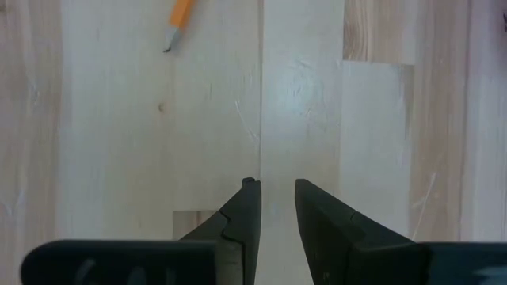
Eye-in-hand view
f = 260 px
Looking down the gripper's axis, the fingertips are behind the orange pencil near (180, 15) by 0.040 m.
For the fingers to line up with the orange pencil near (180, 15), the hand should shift 0.046 m to the left.
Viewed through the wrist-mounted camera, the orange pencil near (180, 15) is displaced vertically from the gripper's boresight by 0.070 m up.
